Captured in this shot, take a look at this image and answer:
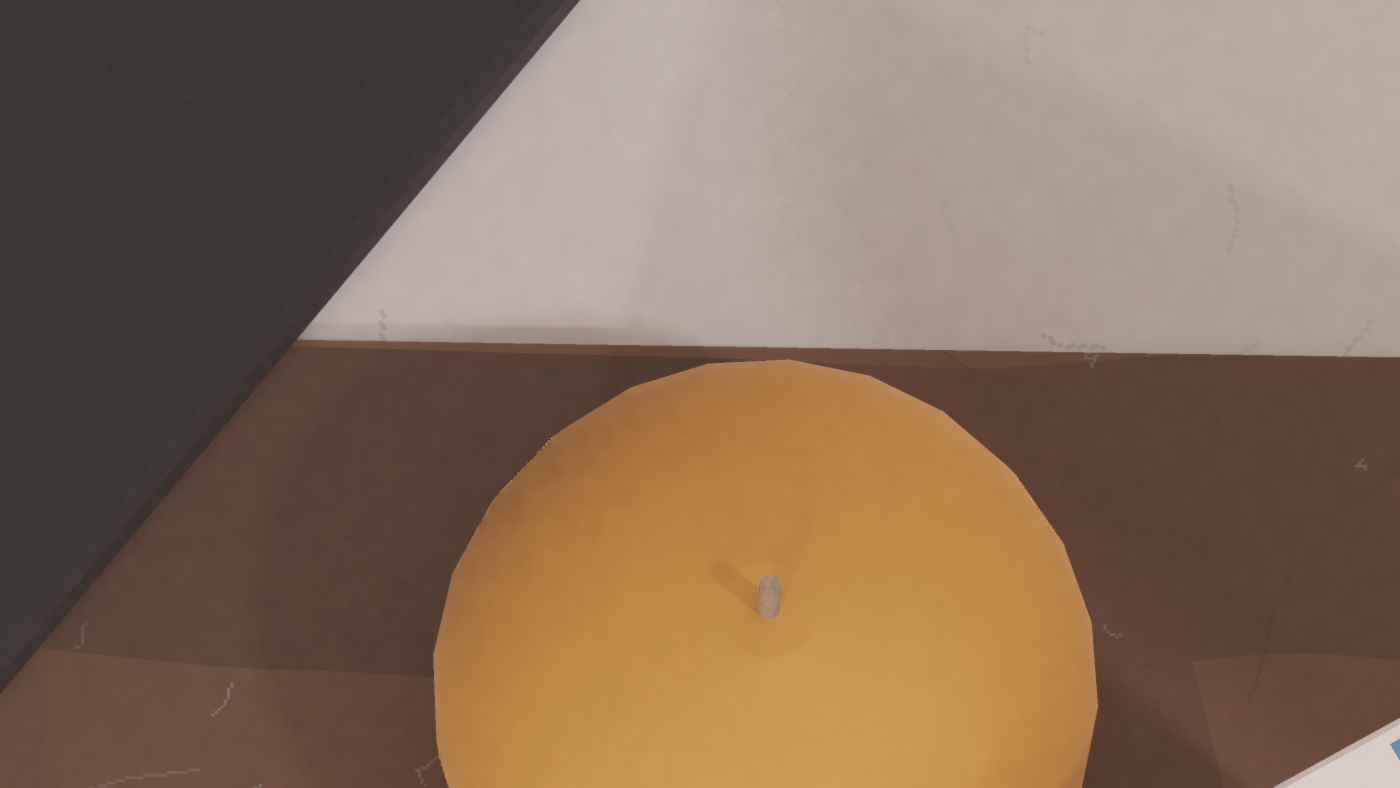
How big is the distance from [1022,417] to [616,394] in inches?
2.06

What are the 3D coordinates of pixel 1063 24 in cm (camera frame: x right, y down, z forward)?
(4.8, -4.9, 78.4)

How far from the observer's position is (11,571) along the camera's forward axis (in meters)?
0.749

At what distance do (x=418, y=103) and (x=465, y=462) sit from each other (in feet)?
0.154

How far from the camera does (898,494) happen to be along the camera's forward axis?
27.20 inches

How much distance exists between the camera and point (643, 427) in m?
0.699

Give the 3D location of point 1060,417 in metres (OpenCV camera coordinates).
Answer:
(0.046, 0.003, 0.766)

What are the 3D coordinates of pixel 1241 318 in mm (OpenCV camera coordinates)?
(70, -10, 771)

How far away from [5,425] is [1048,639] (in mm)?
144

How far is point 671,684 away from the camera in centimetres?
68.1

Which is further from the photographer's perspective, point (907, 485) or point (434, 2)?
point (434, 2)

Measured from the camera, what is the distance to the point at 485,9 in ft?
2.533

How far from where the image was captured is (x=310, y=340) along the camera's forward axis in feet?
2.522

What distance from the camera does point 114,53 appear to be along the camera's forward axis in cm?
77.0

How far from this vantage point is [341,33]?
2.529 feet

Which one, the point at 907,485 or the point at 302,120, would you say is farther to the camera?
the point at 302,120

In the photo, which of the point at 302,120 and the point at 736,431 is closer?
the point at 736,431

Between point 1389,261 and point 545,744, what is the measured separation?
0.150 m

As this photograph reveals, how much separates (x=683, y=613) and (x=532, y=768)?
0.086 ft

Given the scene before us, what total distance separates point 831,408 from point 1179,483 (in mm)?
80

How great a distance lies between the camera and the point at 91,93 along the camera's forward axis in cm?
76.8
